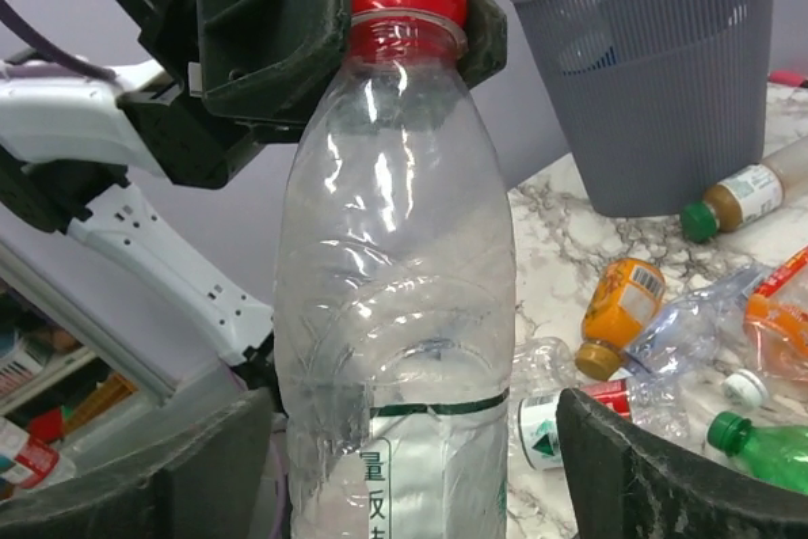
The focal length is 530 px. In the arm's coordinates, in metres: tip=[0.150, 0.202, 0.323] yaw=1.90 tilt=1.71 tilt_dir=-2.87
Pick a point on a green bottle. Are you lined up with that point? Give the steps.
Green bottle: pixel (800, 458)
Going straight down, the gripper lands at: (417, 399)
Offset right in the picture ≈ 0.148 m
Offset up in the picture ≈ 0.104 m, after correcting for the viewing angle (in raw pixels, the point is below the landing spot)
Picture right, in the arm's axes = (cos(yaw), sin(yaw)) = (cos(1.90), sin(1.90)) = (-0.323, 0.946)
Picture up, in the arm's axes = (-sin(yaw), cos(yaw)) = (-0.946, -0.323)
Move = offset right · picture right + offset up · picture up = 0.148 · (-0.323, 0.946) + 0.104 · (-0.946, -0.323) = (-0.146, 0.106) m
New position = tip + move = (0.150, 0.202) + (-0.146, 0.106) = (0.004, 0.308) m
Distance to move = √((-0.146)² + 0.106²) = 0.180 m
Lined up (within 0.02 m)? 0.180 ≥ 0.02, so no
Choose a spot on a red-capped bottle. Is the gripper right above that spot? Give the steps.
Red-capped bottle: pixel (396, 292)
Going straight down, the gripper lands at: (417, 399)
Offset right in the picture ≈ 0.017 m, after correcting for the viewing angle (in raw pixels, the point is left of the landing spot)
Offset up in the picture ≈ -0.012 m, after correcting for the viewing angle (in raw pixels, the point is above the landing spot)
Picture right, in the arm's axes = (cos(yaw), sin(yaw)) = (cos(1.90), sin(1.90)) = (-0.323, 0.946)
Picture up, in the arm's axes = (-sin(yaw), cos(yaw)) = (-0.946, -0.323)
Move = offset right · picture right + offset up · picture up = 0.017 · (-0.323, 0.946) + (-0.012) · (-0.946, -0.323) = (0.006, 0.020) m
New position = tip + move = (0.150, 0.202) + (0.006, 0.020) = (0.156, 0.222) m
Distance to move = √(0.006² + 0.020²) = 0.021 m
Lined up (within 0.02 m)? 0.021 ≥ 0.02, so no
